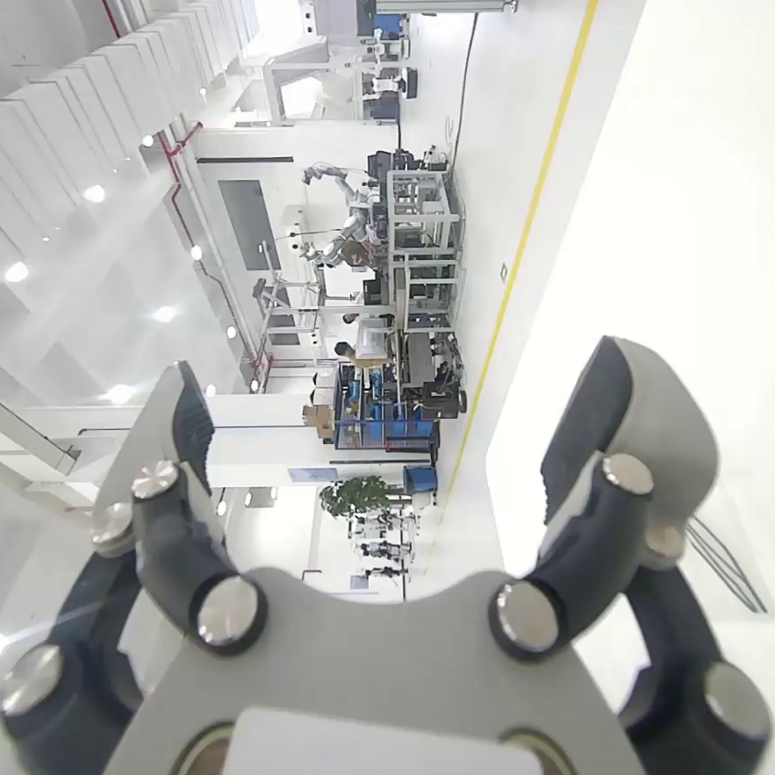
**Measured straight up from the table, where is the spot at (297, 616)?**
~26.6 centimeters

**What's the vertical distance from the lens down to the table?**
~25.2 centimeters

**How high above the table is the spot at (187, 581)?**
~28.6 centimeters

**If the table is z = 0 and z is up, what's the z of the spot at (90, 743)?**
~29.7 centimeters

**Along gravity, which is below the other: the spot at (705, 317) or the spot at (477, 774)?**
the spot at (705, 317)

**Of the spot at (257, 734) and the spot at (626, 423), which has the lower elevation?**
the spot at (626, 423)

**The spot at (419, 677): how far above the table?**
~24.8 centimeters

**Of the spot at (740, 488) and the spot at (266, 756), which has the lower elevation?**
the spot at (740, 488)

